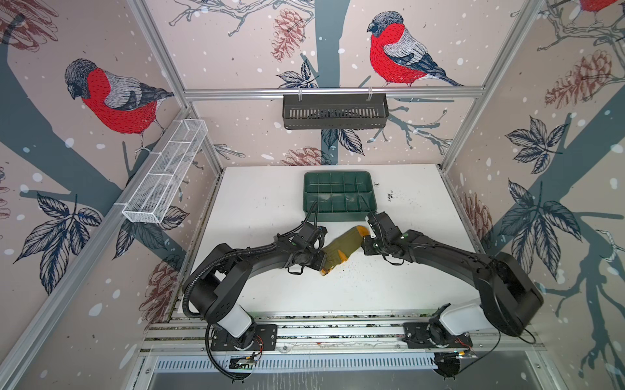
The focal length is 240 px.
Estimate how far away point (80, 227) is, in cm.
56.3
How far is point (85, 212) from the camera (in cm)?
57.5
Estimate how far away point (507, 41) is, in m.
0.81
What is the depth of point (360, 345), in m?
0.73
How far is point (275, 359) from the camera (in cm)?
71.2
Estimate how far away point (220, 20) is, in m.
0.78
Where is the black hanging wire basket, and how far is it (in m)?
(301, 111), 0.952 m
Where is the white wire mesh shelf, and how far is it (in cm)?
(162, 170), 78.7 cm
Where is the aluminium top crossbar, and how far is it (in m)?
(190, 94), 0.938 m
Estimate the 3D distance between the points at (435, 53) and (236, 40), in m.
0.71
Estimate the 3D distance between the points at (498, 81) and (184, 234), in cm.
137.1
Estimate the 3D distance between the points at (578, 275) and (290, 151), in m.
1.08
